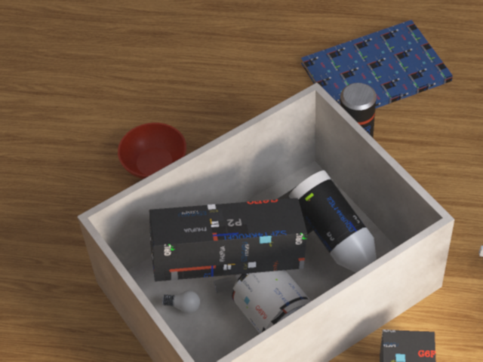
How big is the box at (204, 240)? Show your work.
Real span ≈ 20.8 cm
Edges: (150, 245), (306, 232)
Apparent span = √((306 - 150)² + (245 - 232)²) = 157 px
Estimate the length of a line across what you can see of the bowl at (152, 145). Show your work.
Real span ≈ 10.4 cm
Edges: (121, 163), (178, 131)
Apparent span = √((178 - 121)² + (163 - 131)²) = 65 px
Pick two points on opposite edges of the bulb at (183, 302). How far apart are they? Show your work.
Real span ≈ 5.4 cm
Edges: (162, 302), (199, 302)
Apparent span = 199 - 162 = 37 px
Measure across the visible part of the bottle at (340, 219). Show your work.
Real span ≈ 6.1 cm
Edges: (318, 236), (353, 210)
Apparent span = √((353 - 318)² + (236 - 210)²) = 44 px
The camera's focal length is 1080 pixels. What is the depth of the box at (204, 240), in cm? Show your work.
Depth = focal length · real span / apparent span = 1080 · 20.8 / 157 = 143.1 cm
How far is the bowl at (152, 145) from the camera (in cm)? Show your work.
Depth = focal length · real span / apparent span = 1080 · 10.4 / 65 = 172.8 cm
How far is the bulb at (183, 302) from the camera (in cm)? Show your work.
Depth = focal length · real span / apparent span = 1080 · 5.4 / 37 = 157.6 cm
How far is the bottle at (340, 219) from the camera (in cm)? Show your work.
Depth = focal length · real span / apparent span = 1080 · 6.1 / 44 = 149.7 cm
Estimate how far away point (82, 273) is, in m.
1.597
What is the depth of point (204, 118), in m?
1.764
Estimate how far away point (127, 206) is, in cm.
148.3
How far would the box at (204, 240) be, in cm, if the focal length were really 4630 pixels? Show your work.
Depth = focal length · real span / apparent span = 4630 · 20.8 / 157 = 613.4 cm
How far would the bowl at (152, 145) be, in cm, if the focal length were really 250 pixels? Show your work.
Depth = focal length · real span / apparent span = 250 · 10.4 / 65 = 40.0 cm
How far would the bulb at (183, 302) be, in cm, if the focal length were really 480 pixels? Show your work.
Depth = focal length · real span / apparent span = 480 · 5.4 / 37 = 70.1 cm
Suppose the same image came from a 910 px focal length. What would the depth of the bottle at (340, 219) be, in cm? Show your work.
Depth = focal length · real span / apparent span = 910 · 6.1 / 44 = 126.2 cm
